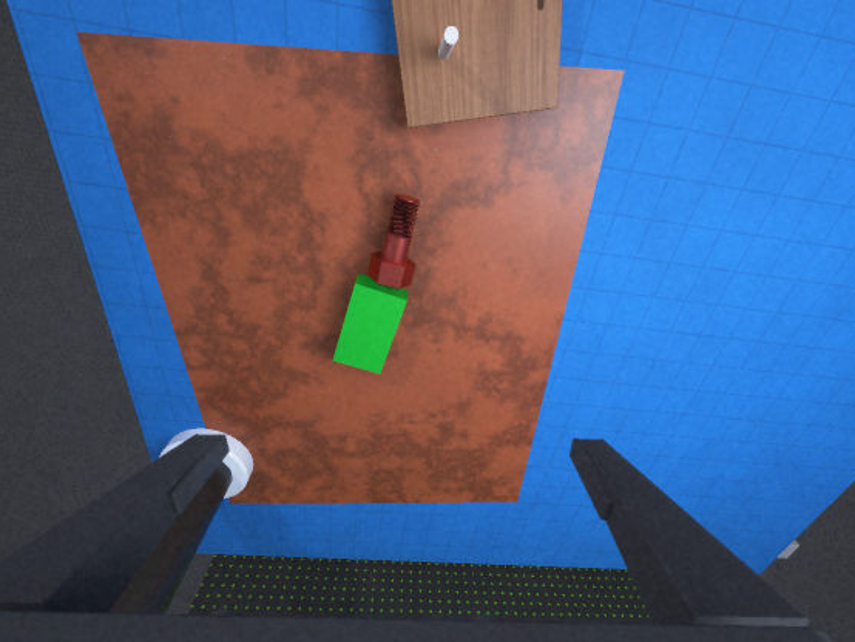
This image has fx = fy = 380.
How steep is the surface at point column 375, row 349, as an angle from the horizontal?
0 degrees

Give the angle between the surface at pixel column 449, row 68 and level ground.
0 degrees

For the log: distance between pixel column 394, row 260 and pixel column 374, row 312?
47 mm

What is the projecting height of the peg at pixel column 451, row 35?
49 mm

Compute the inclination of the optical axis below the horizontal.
65 degrees

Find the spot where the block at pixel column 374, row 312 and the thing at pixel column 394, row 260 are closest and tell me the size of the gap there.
5 mm

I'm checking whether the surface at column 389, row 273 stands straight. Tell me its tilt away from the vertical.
89 degrees

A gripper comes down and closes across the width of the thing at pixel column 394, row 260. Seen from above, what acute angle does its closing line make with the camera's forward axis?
75 degrees

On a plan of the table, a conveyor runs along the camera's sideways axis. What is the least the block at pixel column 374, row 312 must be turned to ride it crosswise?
25 degrees

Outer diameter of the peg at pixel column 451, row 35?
7 mm

